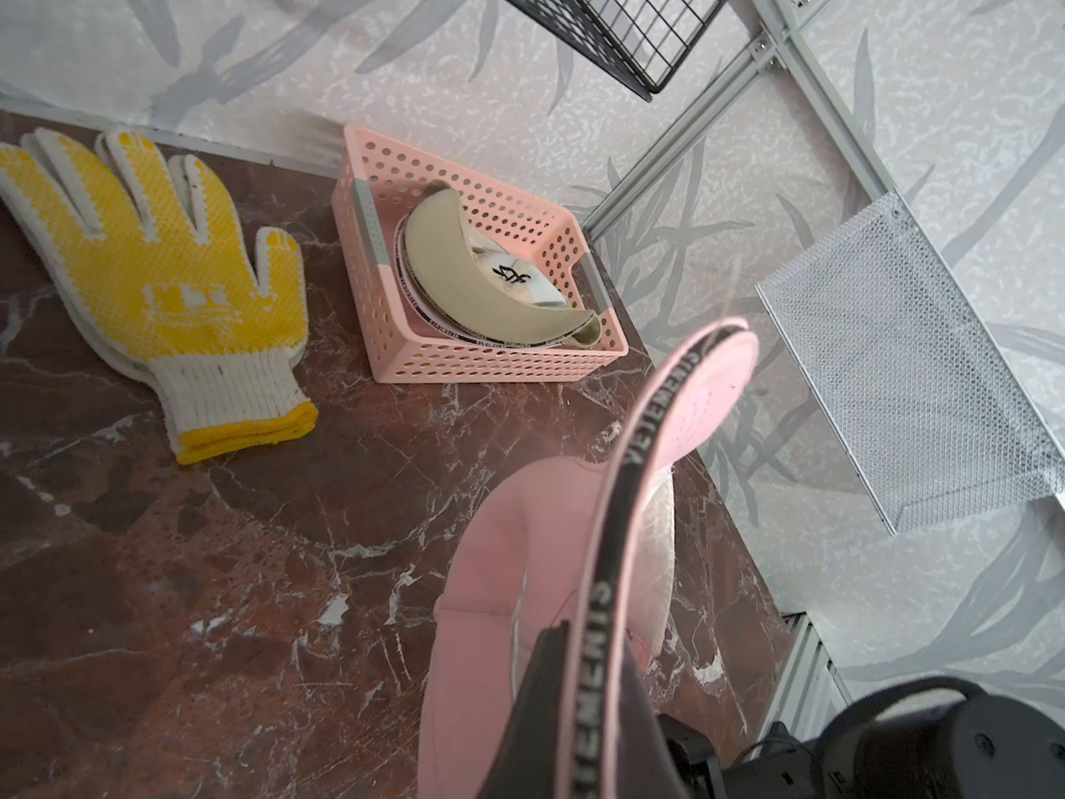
range to the basket seen at (x=387, y=173) - 42.3 cm
the glove seen at (x=200, y=325) longest dimension - 23.7 cm
the glove seen at (x=200, y=325)–the basket seen at (x=387, y=173) distance - 20.6 cm
